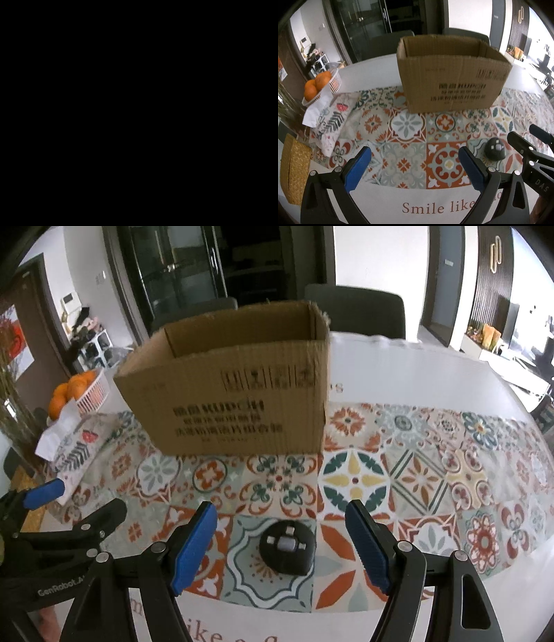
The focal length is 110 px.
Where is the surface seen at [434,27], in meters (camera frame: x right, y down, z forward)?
(0.276, -1.238, 1.048)

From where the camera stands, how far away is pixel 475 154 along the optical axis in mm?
191

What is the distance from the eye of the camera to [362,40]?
1103 mm

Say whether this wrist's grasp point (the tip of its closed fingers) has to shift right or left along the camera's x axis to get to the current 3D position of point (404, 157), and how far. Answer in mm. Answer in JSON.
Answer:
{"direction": "left", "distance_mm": 22}

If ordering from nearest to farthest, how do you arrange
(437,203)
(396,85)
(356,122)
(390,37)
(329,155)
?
(437,203)
(329,155)
(356,122)
(396,85)
(390,37)

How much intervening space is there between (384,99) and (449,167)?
0.252 meters

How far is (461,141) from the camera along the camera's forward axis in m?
0.213

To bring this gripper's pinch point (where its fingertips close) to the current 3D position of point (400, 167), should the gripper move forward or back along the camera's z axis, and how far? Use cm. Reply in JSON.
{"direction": "forward", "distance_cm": 6.8}

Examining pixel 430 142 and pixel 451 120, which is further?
pixel 451 120

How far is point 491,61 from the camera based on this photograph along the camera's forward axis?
131 mm

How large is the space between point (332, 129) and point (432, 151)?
261 mm

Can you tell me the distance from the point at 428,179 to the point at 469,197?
0.321 feet

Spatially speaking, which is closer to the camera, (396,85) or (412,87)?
(412,87)

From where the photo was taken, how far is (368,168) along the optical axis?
0.201 metres

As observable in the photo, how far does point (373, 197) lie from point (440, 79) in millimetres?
271

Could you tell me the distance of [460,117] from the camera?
0.247 m

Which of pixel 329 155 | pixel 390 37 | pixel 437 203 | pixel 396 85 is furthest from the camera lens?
pixel 390 37

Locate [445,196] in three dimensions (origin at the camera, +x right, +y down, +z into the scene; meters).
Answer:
(0.058, 0.153, 0.155)

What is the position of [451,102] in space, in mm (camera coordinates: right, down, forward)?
(83, -34, 228)

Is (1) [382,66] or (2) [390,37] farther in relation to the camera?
(2) [390,37]

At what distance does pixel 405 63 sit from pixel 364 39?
1.571 metres

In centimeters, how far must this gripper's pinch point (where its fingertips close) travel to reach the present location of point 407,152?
9.5

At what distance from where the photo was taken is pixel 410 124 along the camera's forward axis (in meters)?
0.251

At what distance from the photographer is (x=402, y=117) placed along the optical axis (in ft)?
0.871

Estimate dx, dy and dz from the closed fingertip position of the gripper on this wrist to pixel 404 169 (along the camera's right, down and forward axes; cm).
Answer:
(-2.1, 7.0, 6.5)

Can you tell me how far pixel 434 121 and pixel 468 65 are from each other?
5.79 inches

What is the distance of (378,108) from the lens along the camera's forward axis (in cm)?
29.2
